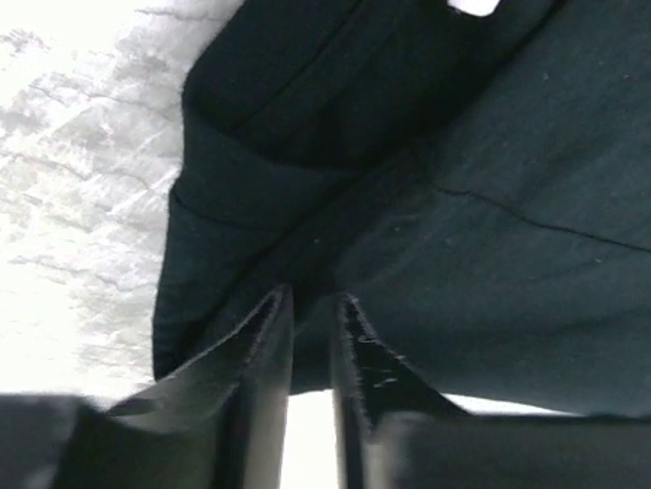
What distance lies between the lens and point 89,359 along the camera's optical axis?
191 millimetres

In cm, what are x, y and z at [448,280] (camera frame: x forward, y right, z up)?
(16.4, 3.6, -1.0)

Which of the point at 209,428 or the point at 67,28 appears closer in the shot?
the point at 209,428

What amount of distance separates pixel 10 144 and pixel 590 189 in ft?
0.469

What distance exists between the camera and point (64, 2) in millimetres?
109

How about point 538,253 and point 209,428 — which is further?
point 538,253

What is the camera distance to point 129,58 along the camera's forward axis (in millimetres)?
119

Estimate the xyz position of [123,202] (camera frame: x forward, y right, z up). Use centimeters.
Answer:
(14.6, -5.2, 1.1)

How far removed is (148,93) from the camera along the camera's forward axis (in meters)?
0.125

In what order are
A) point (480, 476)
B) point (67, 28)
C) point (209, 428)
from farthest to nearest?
point (67, 28) > point (209, 428) > point (480, 476)

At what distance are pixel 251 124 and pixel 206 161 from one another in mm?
14

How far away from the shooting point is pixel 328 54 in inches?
4.60

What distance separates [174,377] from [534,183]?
0.329ft

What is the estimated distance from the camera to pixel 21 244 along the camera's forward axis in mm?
152

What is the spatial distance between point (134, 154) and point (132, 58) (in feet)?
0.082

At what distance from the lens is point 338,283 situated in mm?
154

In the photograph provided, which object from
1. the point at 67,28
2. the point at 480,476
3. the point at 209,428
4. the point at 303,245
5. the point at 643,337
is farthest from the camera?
the point at 643,337

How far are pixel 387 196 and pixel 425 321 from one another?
0.057m

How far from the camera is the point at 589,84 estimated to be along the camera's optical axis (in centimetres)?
12.4

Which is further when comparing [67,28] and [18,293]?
[18,293]

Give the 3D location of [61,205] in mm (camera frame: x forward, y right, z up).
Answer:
(144, -67, 10)

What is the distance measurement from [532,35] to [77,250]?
0.126 metres

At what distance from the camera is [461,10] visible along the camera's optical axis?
0.350ft
